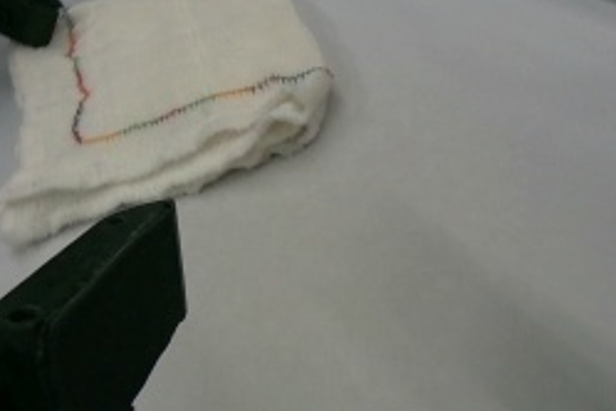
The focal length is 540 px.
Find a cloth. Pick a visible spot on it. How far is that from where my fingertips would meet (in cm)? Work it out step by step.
Where the fingertips would meet: pixel (412, 226), depth ≈ 11.2 cm
Cloth: pixel (171, 90), depth ≈ 24.0 cm
Forward = object depth − fingertip depth = 24.0 − 11.2 = 12.8 cm
Right of the fingertips ≈ -9.7 cm
Down from the fingertips ≈ -5.2 cm
Distance = √(forward² + right² + down²) = √(12.8² + (-9.7)² + (-5.2)²) = 16.9 cm
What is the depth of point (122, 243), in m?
0.077
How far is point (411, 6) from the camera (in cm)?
24.9
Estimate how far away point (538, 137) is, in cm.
18.8
